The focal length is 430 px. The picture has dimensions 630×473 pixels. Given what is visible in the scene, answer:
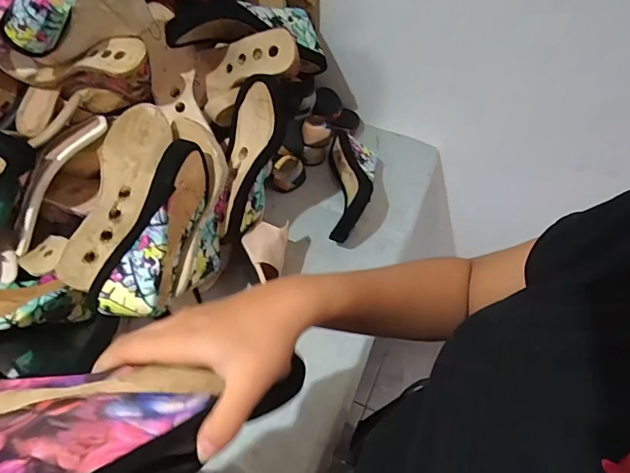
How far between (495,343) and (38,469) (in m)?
0.32

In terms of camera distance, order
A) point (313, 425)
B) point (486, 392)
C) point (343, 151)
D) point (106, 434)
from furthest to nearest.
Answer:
point (343, 151) > point (313, 425) > point (486, 392) > point (106, 434)

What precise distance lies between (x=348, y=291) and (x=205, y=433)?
13.0 centimetres

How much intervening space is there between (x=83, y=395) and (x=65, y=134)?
493 mm

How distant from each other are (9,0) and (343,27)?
0.51m

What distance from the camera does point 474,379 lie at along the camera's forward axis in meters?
0.35

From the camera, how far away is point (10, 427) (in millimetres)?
233

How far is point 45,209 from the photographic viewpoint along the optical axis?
2.154 ft

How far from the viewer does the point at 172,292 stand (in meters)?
0.52

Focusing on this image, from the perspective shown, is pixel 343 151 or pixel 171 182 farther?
pixel 343 151

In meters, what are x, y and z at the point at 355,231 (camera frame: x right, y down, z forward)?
(0.065, -0.009, 0.685)

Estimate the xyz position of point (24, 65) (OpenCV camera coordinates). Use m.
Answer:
(-0.410, -0.243, 0.622)

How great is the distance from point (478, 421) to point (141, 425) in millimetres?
250

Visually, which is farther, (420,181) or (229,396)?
(420,181)

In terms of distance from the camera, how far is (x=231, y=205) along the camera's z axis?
59.5 centimetres

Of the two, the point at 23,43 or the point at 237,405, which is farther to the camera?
the point at 23,43

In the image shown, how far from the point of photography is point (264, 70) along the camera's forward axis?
60.3cm

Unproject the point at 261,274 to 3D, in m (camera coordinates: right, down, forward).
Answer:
(-0.070, 0.050, 0.574)

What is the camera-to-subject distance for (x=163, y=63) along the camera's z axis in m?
0.67

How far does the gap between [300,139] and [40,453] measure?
1.993ft

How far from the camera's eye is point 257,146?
1.949ft

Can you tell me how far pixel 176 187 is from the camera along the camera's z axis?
497mm

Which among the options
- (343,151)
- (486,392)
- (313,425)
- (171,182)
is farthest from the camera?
(343,151)
